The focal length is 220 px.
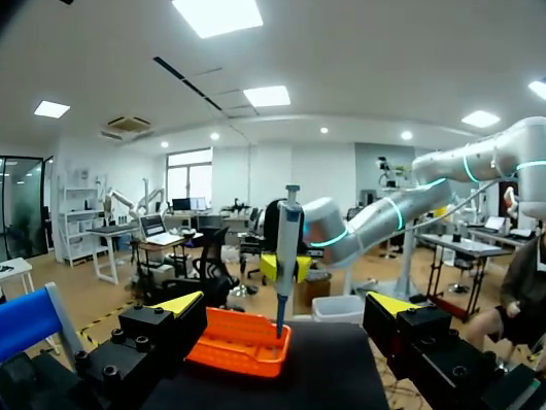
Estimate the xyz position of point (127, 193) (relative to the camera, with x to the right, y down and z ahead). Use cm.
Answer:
(-370.8, -34.4, 466.9)

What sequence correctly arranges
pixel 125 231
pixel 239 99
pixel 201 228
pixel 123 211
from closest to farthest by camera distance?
pixel 125 231 < pixel 239 99 < pixel 123 211 < pixel 201 228

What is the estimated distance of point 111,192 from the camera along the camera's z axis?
2.15 m

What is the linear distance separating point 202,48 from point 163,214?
2241 millimetres

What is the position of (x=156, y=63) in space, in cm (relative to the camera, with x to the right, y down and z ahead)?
(-127.3, -153.6, 174.1)

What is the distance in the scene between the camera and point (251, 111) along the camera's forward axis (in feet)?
11.67

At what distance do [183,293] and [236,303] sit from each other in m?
1.10

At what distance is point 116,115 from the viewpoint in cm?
278.1

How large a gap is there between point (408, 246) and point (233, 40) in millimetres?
2713

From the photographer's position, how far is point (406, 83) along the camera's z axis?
7.023ft

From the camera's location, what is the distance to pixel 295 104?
3.27m

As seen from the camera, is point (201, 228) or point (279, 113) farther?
point (201, 228)

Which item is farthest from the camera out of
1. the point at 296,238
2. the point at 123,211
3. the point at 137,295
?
the point at 123,211

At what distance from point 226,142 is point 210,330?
16.760 ft

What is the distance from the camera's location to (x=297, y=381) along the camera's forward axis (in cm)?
35.8

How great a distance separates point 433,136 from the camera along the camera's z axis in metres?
3.75

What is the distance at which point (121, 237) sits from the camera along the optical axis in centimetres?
402.3

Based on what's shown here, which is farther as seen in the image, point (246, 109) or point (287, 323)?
point (246, 109)

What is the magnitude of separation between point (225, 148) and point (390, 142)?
420.6 centimetres

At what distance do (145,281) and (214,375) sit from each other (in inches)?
88.42

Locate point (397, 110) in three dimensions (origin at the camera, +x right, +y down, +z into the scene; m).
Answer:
(2.070, -1.633, 3.031)

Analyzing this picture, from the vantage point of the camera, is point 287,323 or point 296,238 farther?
point 287,323

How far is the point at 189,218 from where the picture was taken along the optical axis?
5.29 meters
